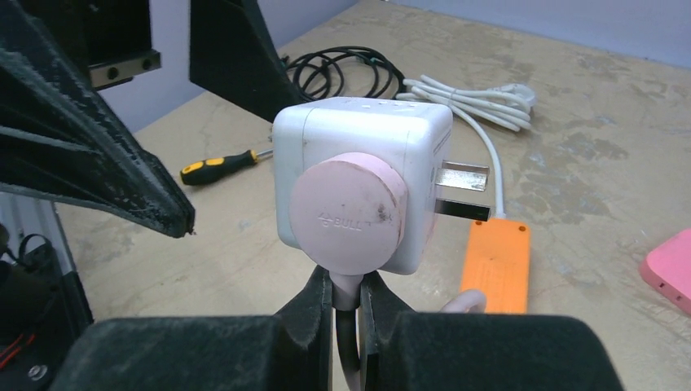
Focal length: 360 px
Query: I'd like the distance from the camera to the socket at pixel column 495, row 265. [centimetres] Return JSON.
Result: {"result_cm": 28.9}
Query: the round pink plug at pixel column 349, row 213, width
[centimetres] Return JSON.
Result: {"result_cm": 3.4}
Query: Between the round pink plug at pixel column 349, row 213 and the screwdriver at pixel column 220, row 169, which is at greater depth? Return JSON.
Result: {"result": "screwdriver"}
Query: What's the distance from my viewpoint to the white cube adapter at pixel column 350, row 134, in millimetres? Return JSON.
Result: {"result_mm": 108}
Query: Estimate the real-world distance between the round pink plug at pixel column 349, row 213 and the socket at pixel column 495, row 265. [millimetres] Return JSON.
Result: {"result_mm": 226}
